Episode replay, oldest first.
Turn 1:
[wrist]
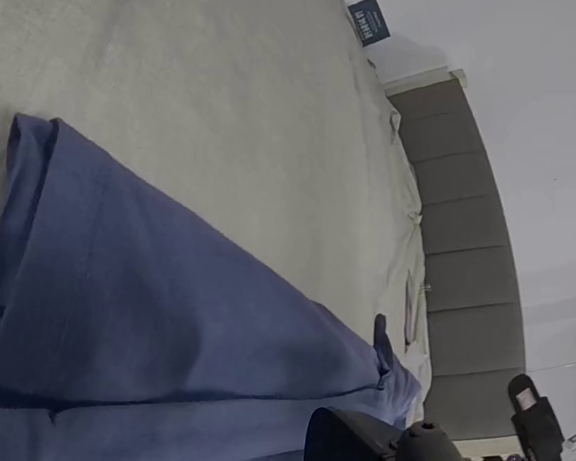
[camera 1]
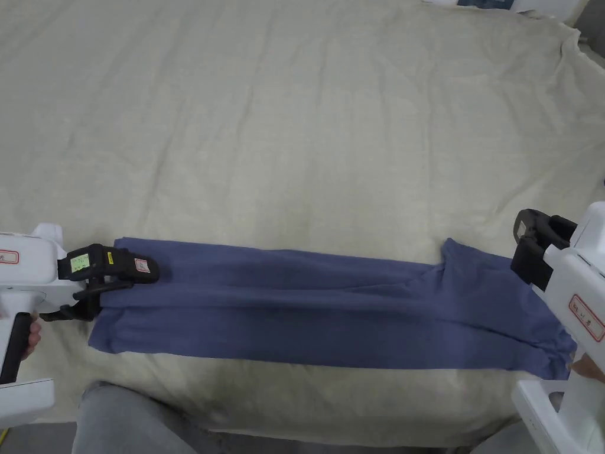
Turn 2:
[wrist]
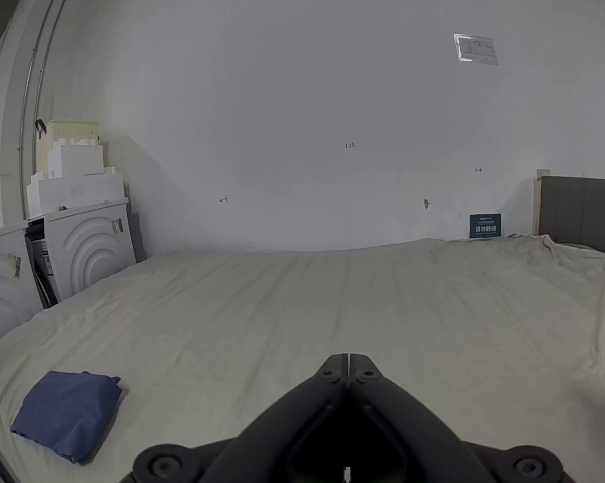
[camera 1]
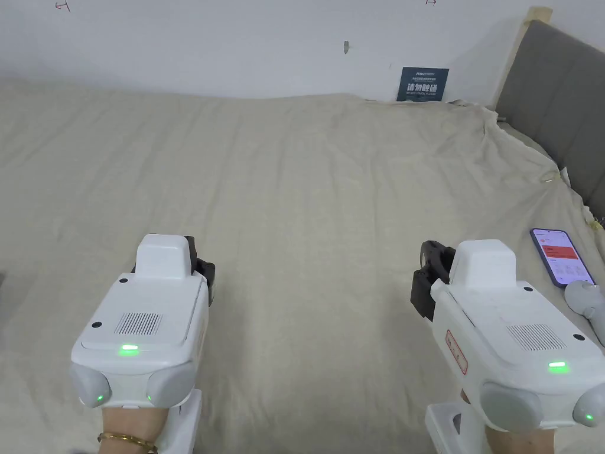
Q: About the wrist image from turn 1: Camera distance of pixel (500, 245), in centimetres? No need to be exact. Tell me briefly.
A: I'd estimate 102 centimetres.
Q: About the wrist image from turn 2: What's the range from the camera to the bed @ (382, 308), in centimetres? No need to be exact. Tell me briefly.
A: Approximately 58 centimetres.
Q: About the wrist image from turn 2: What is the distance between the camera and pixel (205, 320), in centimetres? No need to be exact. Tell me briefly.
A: About 61 centimetres from the camera.
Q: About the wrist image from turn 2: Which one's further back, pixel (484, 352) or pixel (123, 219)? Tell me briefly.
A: It would be pixel (123, 219).
